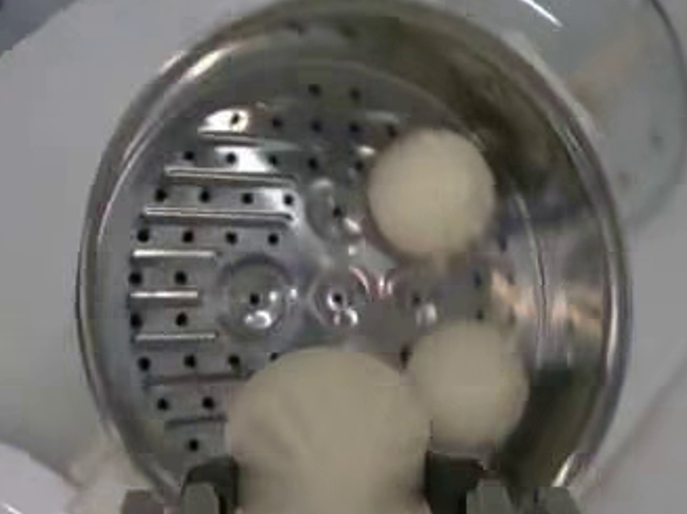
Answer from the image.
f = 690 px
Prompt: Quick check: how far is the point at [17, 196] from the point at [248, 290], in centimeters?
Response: Roughly 21.9 cm.

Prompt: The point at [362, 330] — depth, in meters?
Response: Roughly 0.411 m.

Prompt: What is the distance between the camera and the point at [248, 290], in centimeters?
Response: Roughly 39.1 cm.

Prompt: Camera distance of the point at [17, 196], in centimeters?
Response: Roughly 49.4 cm.

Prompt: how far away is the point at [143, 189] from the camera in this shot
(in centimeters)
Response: Roughly 37.7 cm.

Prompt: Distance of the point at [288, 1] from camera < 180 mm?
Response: No.

